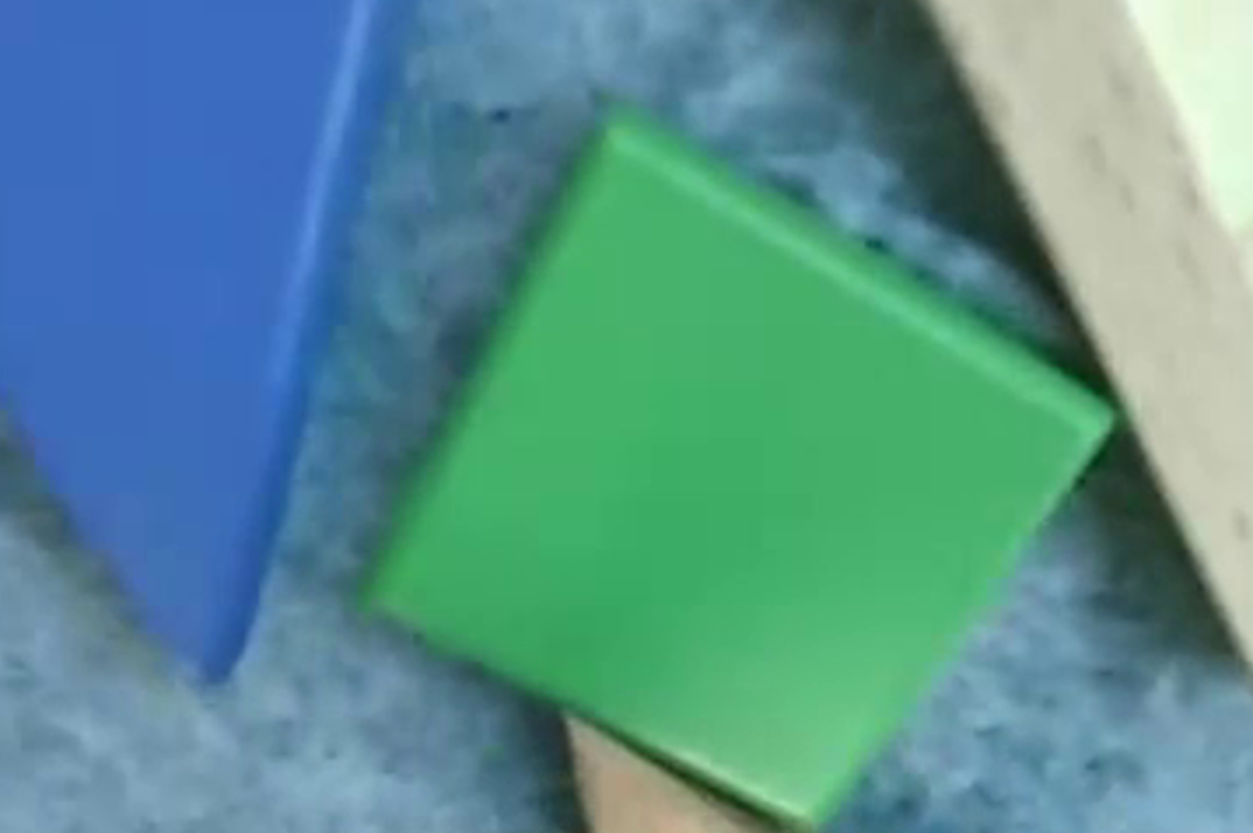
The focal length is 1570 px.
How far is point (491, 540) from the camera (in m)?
0.098
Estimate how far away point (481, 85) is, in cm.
9.6
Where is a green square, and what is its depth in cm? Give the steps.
Pixel: (733, 481)
Endpoints: (491, 354), (965, 625)
Span in the image = sqrt((965 - 491)**2 + (625 - 354)**2) = 546 px
Actual span ~ 3.4 cm
Depth = focal length * actual span / span in the image = 1570 * 3.4 / 546 = 9.8 cm
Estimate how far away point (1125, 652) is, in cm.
11.1
